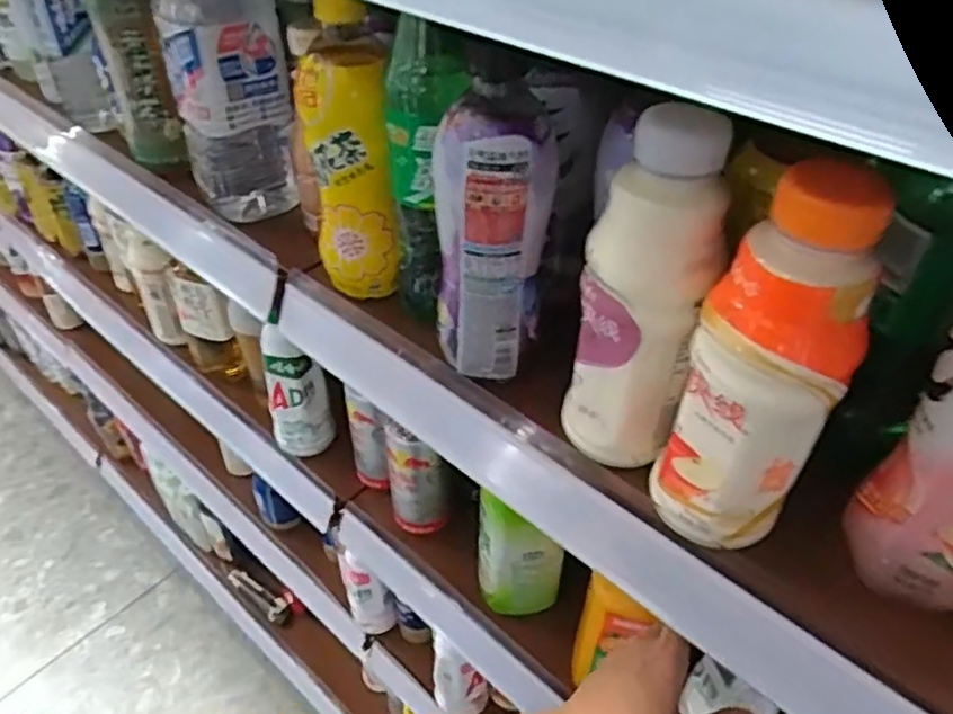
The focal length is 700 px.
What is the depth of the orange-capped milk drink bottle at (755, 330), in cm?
31.5
